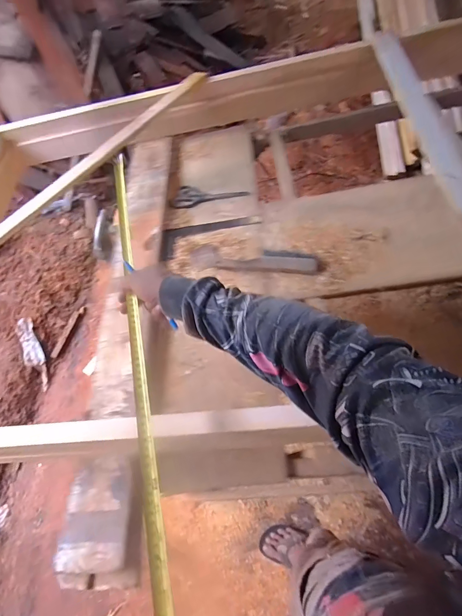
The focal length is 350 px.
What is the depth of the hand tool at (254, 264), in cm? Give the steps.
Opposite edges: (190, 256), (323, 264)
Real span across the line of sight ≈ 30.4 cm
Span in pixels = √((323 − 190)² + (264 − 256)²) = 133 px
Distance = focal length × real span ÷ span in pixels = 350 × 30.4 ÷ 133 = 80.0 cm
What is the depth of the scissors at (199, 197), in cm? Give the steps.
Opposite edges: (175, 195), (249, 195)
Real span across the line of sight ≈ 19.9 cm
Span in pixels = 249 − 175 = 74 px
Distance = focal length × real span ÷ span in pixels = 350 × 19.9 ÷ 74 = 94.1 cm
